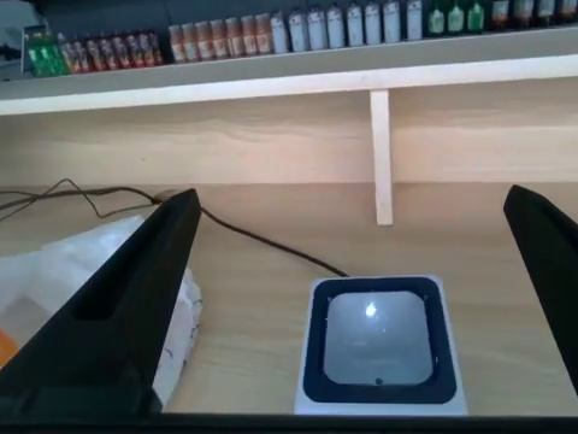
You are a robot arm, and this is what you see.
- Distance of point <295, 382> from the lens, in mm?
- 293 mm
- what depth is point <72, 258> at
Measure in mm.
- 418 mm
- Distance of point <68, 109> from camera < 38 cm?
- No
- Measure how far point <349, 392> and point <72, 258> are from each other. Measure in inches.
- 12.9 in
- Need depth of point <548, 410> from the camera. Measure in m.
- 0.238 m
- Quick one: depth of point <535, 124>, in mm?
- 418 mm
